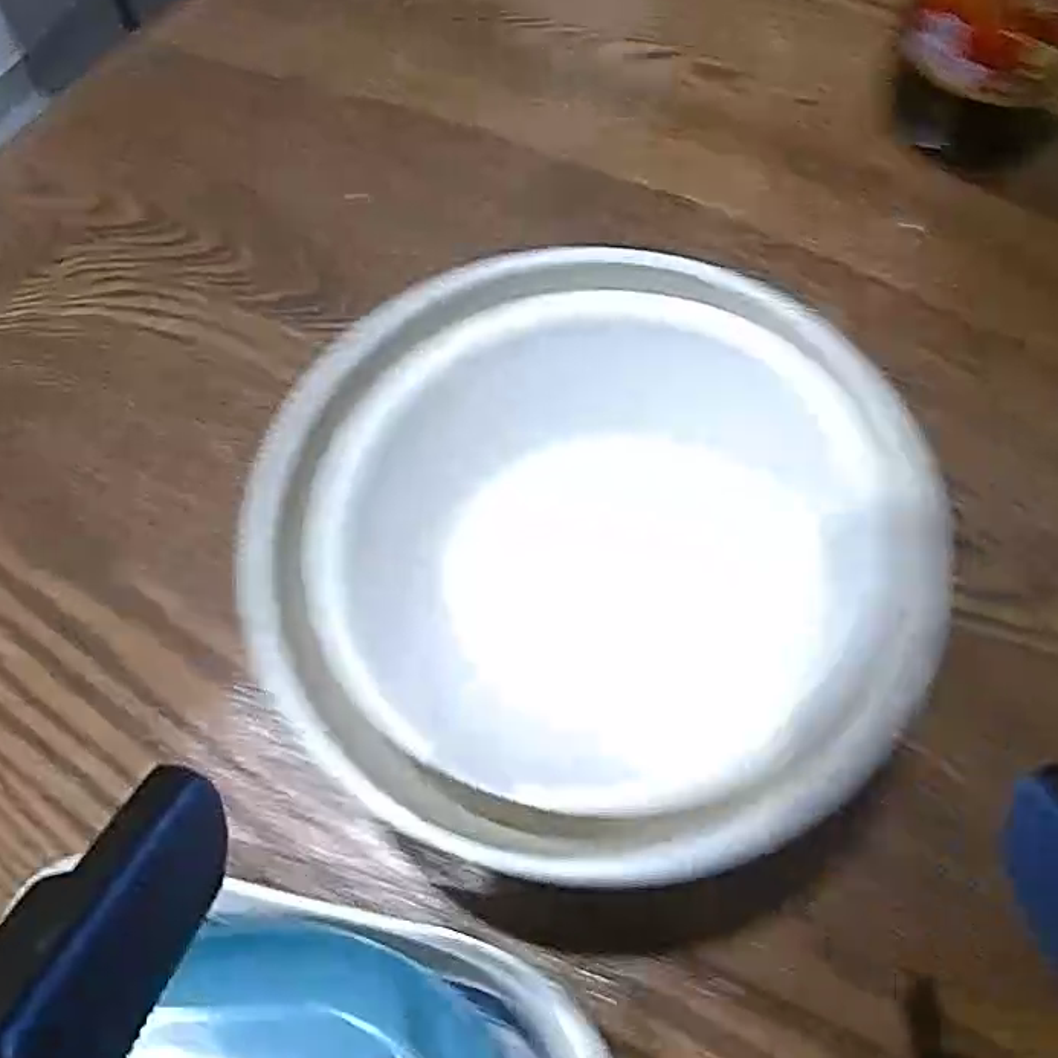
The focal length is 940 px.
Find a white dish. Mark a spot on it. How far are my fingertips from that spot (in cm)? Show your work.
Where the fingertips would meet: pixel (626, 751), depth ~ 13.1 cm
White dish: pixel (593, 561), depth ~ 20.7 cm
Ahead = object depth - fingertip depth = 20.7 - 13.1 = 7.6 cm
Right of the fingertips ~ -0.8 cm
Down from the fingertips ~ -2.3 cm
Straight-line distance = sqrt(ahead**2 + right**2 + down**2) = sqrt(7.6**2 + (-0.8)**2 + (-2.3)**2) = 8.0 cm
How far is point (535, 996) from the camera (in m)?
0.172
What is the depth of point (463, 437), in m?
0.213
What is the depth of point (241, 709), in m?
0.224
